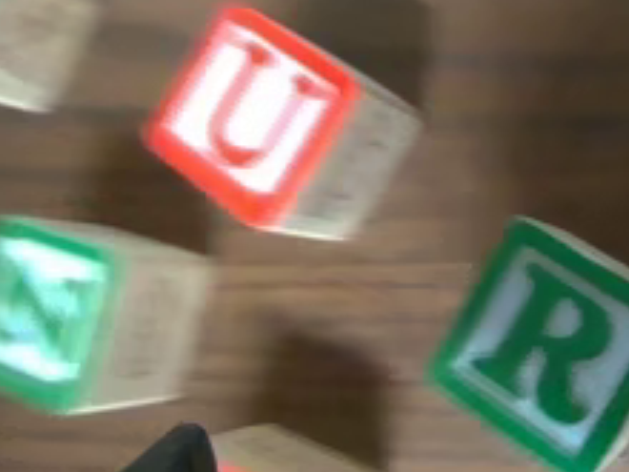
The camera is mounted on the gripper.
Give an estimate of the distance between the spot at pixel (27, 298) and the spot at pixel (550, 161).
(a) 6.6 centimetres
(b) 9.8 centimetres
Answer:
(b) 9.8 centimetres
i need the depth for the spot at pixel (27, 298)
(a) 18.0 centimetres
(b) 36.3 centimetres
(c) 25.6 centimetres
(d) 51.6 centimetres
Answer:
(a) 18.0 centimetres
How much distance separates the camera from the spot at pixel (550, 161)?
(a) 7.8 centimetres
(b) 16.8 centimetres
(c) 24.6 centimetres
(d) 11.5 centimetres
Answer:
(b) 16.8 centimetres
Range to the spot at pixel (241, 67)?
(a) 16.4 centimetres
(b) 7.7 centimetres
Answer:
(a) 16.4 centimetres
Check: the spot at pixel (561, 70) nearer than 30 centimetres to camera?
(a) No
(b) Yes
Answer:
(b) Yes
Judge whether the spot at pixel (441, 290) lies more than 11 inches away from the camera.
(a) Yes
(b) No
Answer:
(b) No
